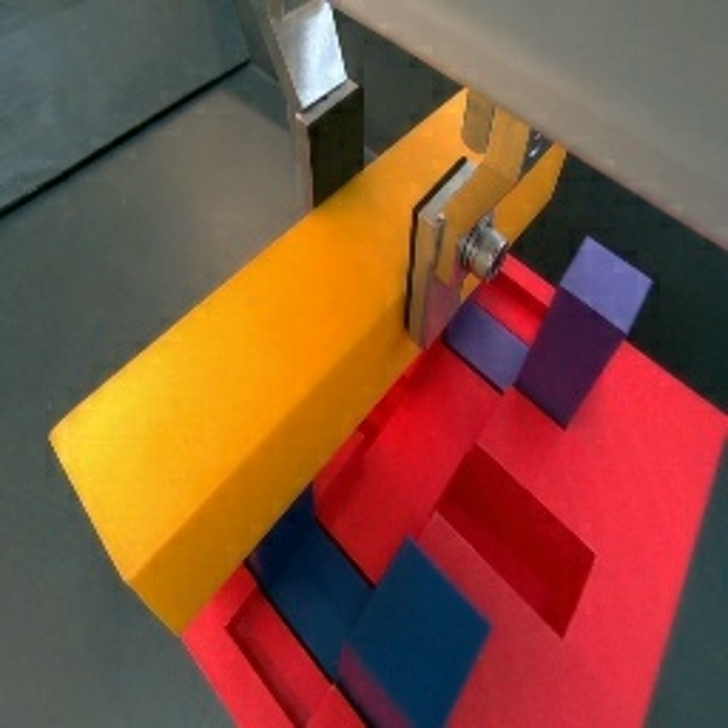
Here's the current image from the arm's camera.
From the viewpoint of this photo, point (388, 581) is 127 millimeters away.
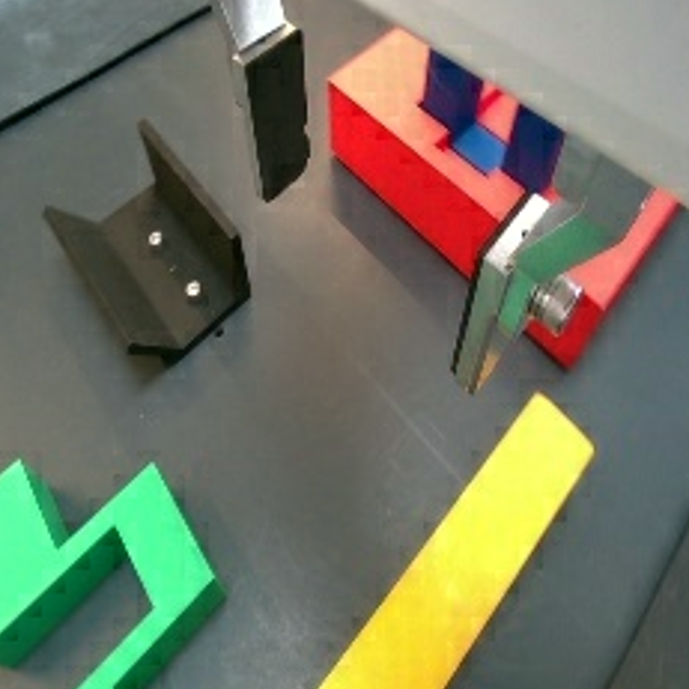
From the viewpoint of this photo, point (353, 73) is 355 millimeters away.
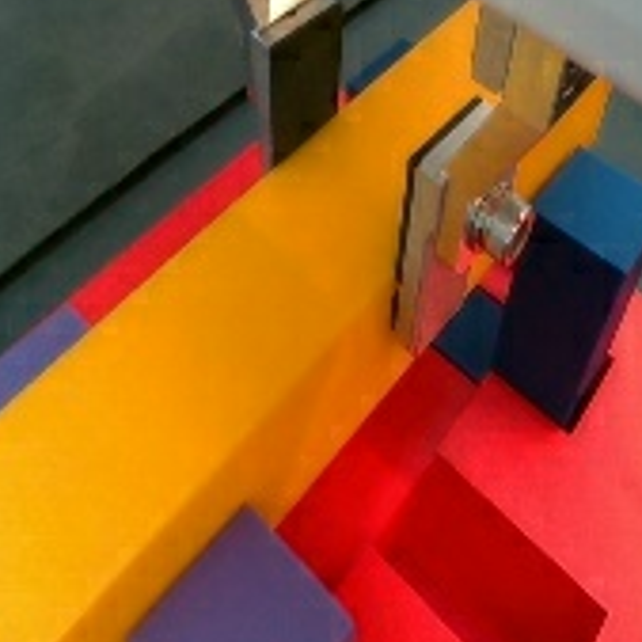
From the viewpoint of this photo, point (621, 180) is 175 millimeters away.
